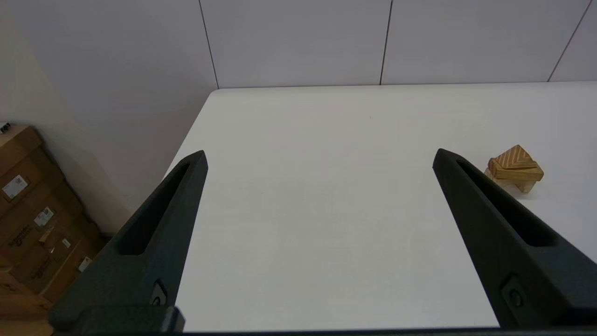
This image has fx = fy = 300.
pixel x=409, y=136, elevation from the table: 0 mm.
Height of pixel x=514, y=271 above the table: 251 mm.
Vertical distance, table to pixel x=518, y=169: 47 mm.
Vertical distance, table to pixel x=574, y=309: 260 mm.
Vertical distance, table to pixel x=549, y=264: 260 mm.
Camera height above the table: 323 mm.
